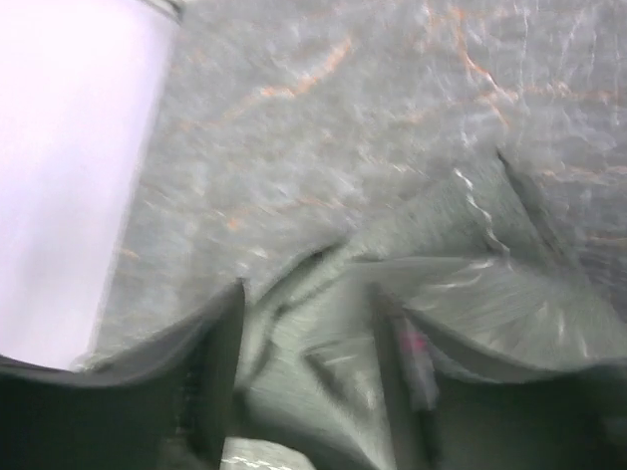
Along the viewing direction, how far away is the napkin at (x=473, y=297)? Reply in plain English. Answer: The camera is 24.0 centimeters from the napkin at (x=473, y=297).
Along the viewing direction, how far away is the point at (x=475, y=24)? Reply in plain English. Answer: The camera is 28.0 centimeters from the point at (x=475, y=24).
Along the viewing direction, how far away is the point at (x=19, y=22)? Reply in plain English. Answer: The camera is 50.4 centimeters from the point at (x=19, y=22).
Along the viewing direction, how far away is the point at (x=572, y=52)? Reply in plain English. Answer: The camera is 23.9 centimeters from the point at (x=572, y=52).
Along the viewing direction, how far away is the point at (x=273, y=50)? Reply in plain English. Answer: The camera is 42.2 centimeters from the point at (x=273, y=50).
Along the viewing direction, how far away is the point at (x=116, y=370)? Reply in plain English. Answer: The camera is 7.0 centimeters from the point at (x=116, y=370).
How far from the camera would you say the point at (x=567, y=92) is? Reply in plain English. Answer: 23.8 centimeters from the camera.
